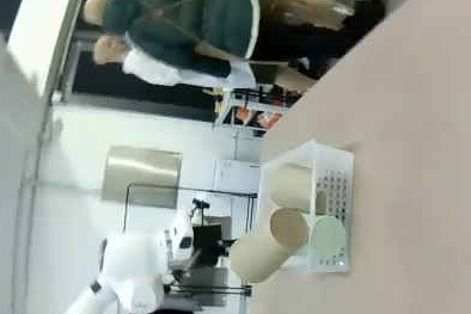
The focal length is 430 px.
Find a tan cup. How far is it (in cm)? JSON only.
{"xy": [264, 248], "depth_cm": 64.0}
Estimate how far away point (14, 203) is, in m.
3.561
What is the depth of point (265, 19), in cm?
227.7
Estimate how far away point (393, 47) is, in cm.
57.4
